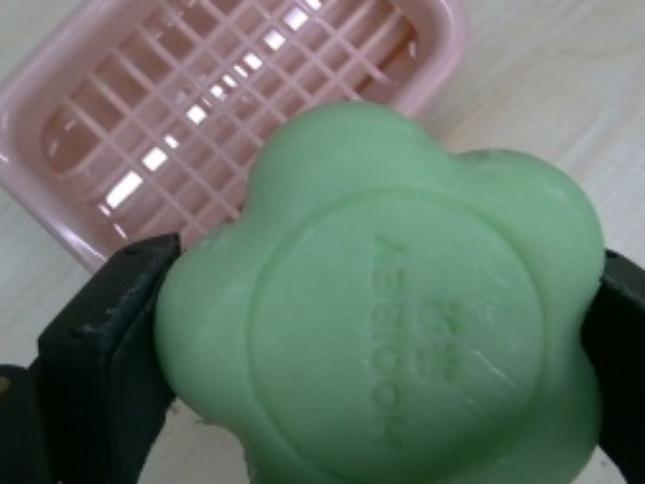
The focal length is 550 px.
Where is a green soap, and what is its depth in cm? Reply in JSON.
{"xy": [370, 312], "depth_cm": 7.0}
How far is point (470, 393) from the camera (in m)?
0.071
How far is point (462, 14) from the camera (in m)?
0.151
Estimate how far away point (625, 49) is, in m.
0.184
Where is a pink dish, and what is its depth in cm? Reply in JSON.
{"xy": [248, 26], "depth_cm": 16.9}
